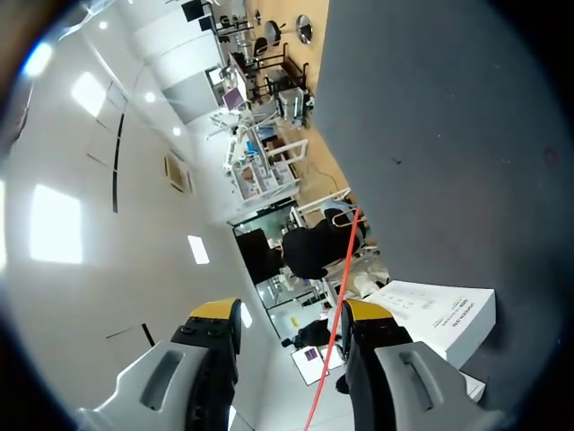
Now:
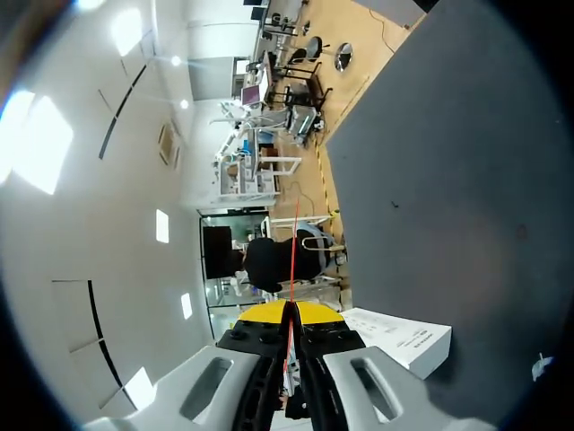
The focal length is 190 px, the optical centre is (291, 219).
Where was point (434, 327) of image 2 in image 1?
[474, 293]
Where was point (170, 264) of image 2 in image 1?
[218, 281]
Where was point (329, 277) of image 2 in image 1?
[371, 247]
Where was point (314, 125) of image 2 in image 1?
[306, 103]
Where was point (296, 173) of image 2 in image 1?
[308, 155]
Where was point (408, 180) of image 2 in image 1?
[401, 129]
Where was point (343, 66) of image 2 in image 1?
[309, 38]
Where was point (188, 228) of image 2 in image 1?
[224, 242]
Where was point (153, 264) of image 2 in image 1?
[201, 287]
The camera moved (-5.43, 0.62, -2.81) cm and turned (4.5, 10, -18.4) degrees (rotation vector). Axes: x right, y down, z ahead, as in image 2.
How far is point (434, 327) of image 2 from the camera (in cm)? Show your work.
In image 1: (474, 293)
Lens distortion: too large to triangulate
Depth ≈ 19.2 cm
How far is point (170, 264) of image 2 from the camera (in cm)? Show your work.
In image 1: (218, 281)
Lens distortion: too large to triangulate
Depth ≈ 331.6 cm
